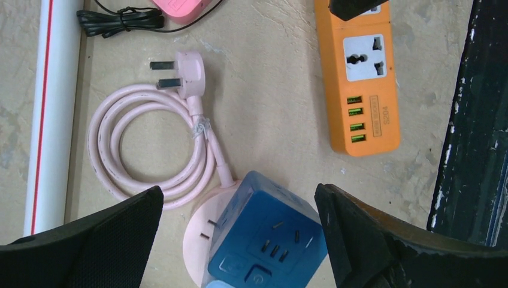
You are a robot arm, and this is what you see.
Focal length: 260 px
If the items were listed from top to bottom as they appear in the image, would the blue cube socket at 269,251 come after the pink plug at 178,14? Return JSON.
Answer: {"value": "yes"}
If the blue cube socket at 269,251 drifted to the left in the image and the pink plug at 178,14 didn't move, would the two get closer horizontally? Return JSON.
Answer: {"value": "yes"}
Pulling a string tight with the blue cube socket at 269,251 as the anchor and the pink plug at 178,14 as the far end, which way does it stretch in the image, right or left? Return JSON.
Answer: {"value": "left"}
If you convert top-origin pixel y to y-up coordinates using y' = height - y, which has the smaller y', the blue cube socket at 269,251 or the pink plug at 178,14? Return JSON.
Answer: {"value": "the blue cube socket"}
